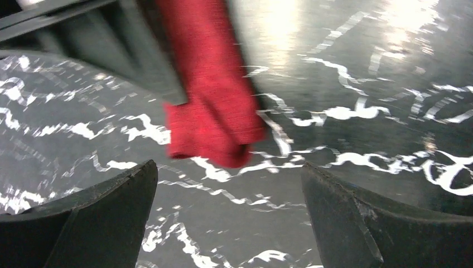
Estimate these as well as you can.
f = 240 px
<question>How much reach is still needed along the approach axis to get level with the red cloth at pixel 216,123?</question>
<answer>3.4 cm</answer>
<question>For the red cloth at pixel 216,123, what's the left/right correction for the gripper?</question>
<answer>left by 0.9 cm</answer>
